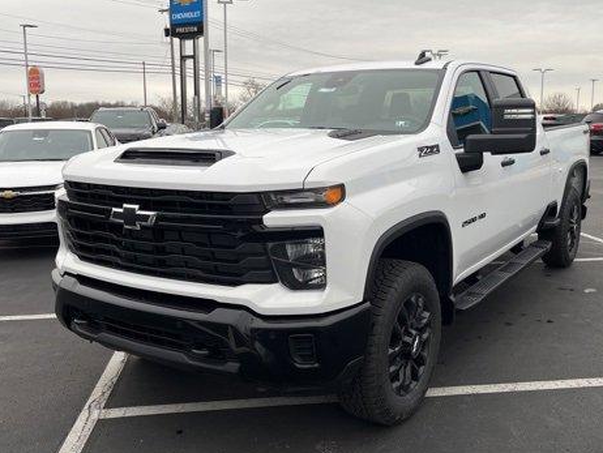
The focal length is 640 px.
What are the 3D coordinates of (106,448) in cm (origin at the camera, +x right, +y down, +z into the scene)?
(-100, 113, 336)

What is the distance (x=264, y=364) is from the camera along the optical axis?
2809 millimetres

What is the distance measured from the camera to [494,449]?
3215mm

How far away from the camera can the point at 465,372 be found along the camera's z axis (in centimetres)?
416

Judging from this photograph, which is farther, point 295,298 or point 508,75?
point 508,75

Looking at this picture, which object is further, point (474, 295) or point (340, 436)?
point (474, 295)

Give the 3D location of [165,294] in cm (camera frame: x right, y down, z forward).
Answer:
(-65, 32, 308)

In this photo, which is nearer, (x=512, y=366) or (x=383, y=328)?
(x=383, y=328)

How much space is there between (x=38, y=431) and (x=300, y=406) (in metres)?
1.43

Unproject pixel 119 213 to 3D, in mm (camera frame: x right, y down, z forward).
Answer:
(-894, -66, 3198)

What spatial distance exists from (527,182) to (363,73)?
1654mm

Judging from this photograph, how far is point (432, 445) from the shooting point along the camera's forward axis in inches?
129

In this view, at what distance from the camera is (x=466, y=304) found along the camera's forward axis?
398 cm

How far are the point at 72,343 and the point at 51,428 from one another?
1314 mm

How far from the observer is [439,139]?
3.77m

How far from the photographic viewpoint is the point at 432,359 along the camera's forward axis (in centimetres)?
366

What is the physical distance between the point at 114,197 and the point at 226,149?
2.00ft

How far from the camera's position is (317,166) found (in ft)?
9.42

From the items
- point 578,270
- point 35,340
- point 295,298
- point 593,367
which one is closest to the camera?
point 295,298

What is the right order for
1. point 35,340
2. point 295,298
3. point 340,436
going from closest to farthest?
point 295,298, point 340,436, point 35,340

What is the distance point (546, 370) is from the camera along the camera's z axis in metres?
4.15

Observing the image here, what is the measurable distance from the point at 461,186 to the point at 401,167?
2.38 ft

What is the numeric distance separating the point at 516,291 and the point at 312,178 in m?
3.81
